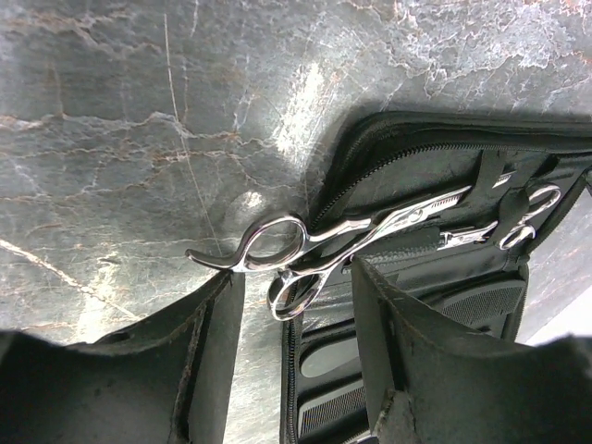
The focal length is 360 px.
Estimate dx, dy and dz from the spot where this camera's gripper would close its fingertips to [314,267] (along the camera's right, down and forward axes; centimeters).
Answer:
(0.8, 0.1, 0.8)

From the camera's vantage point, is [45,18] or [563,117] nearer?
[45,18]

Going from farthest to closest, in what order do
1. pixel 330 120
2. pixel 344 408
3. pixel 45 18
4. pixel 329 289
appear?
pixel 344 408
pixel 329 289
pixel 330 120
pixel 45 18

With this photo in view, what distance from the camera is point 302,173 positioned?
0.133m

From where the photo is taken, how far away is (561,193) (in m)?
0.246

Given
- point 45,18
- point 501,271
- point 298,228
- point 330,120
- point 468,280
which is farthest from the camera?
point 501,271

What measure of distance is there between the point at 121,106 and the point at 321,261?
99 mm

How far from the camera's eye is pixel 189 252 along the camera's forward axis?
0.427 ft

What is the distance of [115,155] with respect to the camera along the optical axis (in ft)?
0.320

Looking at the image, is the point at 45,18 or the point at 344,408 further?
the point at 344,408

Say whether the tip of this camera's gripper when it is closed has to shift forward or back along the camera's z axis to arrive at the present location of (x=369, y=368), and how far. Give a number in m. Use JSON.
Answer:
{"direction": "back", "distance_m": 0.040}

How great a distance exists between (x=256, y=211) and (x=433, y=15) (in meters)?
0.088

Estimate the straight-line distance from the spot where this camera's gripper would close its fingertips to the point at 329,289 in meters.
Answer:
0.042

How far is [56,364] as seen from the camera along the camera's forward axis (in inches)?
1.58

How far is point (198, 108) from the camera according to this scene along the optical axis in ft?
0.327

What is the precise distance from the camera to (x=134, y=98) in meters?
0.091

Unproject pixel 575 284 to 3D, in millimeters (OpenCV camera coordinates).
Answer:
(401, 89, 524)

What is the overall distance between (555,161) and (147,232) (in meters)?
0.208

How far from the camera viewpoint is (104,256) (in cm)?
11.7

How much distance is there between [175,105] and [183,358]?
64 millimetres

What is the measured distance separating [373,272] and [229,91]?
2.94 inches

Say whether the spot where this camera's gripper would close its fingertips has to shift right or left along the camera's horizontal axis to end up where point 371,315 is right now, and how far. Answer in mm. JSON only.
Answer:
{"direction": "right", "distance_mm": 22}

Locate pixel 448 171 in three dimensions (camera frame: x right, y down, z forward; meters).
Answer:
(0.066, -0.023, 0.162)

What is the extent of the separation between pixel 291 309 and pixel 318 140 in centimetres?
8.4

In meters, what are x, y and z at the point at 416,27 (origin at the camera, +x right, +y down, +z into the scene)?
(0.037, -0.063, 0.115)

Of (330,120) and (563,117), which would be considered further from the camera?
(563,117)

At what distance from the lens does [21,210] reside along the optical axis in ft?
0.312
